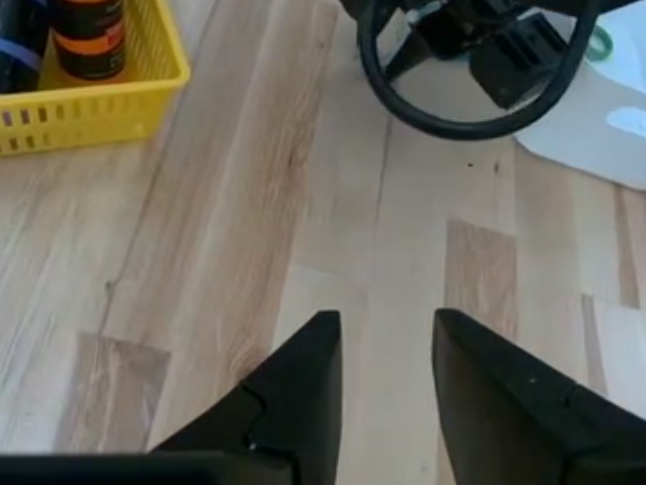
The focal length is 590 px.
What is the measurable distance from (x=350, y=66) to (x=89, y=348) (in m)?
0.235

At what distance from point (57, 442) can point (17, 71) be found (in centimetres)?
16.2

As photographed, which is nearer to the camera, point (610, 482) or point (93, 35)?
point (610, 482)

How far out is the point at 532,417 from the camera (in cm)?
6.5

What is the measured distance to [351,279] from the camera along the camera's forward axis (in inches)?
12.17

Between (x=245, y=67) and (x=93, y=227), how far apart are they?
5.38 inches

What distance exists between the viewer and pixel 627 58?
18.43 inches

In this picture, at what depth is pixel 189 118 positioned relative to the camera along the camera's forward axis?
0.326 meters

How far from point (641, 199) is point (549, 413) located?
393mm

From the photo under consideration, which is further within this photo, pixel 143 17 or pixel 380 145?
pixel 380 145

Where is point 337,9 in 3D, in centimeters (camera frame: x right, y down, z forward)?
(1.0, -16.0, 40.2)

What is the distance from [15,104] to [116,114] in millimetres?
45

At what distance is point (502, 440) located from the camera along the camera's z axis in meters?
0.073

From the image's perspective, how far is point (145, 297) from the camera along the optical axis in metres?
0.274

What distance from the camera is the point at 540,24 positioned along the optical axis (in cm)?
29.1

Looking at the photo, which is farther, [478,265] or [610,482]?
[478,265]

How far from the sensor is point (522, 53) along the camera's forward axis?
27.6cm

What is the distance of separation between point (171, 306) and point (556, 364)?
0.209 metres

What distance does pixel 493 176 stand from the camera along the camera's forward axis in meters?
0.371

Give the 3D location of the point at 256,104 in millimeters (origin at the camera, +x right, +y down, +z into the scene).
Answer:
(-39, -81, 344)

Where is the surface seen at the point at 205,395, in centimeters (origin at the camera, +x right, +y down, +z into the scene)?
(-5.2, 6.8, 26.1)

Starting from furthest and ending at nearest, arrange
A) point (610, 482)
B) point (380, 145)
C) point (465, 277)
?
point (380, 145), point (465, 277), point (610, 482)

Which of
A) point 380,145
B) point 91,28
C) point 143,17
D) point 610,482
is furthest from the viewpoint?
point 380,145
